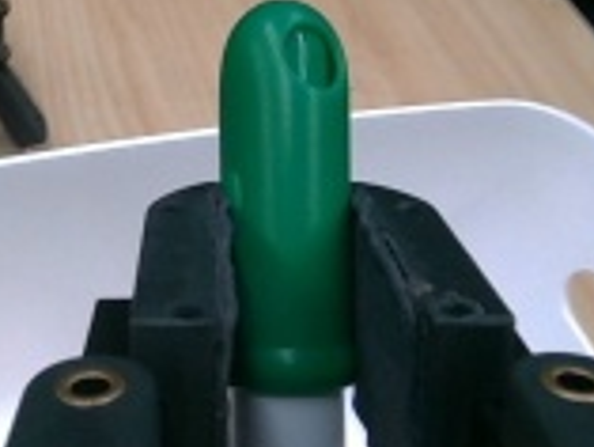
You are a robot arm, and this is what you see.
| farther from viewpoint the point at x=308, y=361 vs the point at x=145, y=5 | point at x=145, y=5 |
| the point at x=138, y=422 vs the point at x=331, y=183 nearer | point at x=138, y=422 |
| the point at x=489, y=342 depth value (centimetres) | 7.4 |
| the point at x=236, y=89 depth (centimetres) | 9.9 |
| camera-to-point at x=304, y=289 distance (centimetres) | 9.4 |
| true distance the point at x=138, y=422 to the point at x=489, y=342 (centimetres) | 3.1 |
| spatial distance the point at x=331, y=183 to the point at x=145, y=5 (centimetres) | 43.1 |
